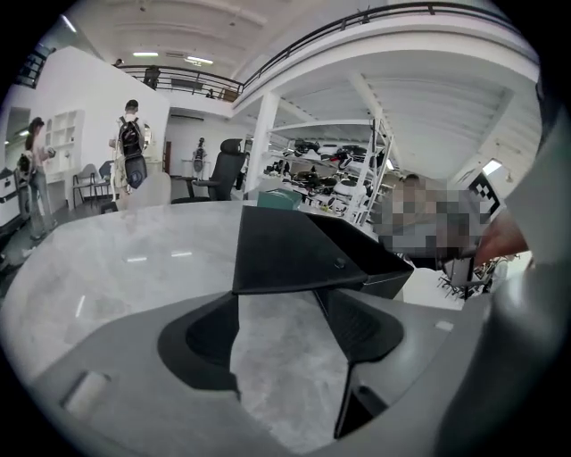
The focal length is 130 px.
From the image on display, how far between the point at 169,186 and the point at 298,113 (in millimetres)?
3539

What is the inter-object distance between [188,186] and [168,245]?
4.653 feet

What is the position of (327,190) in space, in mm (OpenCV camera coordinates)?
(537, -424, 1568)

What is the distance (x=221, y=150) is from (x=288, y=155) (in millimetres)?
865

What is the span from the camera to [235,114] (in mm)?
3273

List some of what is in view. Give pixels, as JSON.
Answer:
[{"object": "flat lid panel", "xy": [286, 250]}]

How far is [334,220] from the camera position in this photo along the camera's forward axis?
1.060 feet

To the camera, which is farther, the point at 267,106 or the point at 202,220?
the point at 267,106

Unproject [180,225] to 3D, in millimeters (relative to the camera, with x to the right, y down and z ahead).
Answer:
(-270, 0, 304)

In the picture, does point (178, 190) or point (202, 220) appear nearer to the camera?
point (202, 220)

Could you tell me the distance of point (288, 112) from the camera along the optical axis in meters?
2.724

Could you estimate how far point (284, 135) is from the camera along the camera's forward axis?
2.251 meters

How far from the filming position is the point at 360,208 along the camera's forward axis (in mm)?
1410

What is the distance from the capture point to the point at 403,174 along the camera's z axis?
158.45 inches

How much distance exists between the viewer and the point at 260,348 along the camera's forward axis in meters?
0.115

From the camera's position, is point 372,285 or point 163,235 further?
point 163,235

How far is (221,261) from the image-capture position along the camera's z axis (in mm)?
231

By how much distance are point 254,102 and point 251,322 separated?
3.776 m
